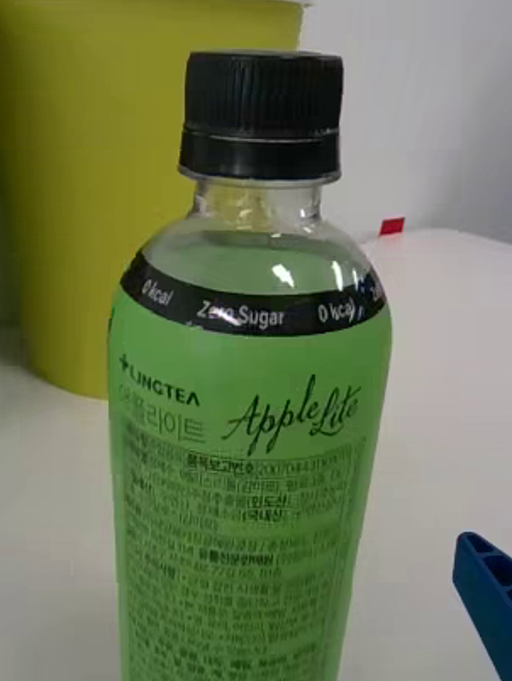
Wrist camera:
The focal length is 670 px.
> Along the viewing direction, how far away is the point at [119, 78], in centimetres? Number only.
32.5
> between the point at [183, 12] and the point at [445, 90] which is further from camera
point at [445, 90]
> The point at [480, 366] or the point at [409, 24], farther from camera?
point at [409, 24]
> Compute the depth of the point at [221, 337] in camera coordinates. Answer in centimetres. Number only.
12.2
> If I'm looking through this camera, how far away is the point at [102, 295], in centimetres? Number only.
38.1
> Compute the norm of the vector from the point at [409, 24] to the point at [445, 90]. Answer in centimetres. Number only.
9.7
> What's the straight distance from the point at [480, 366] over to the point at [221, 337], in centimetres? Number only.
40.9
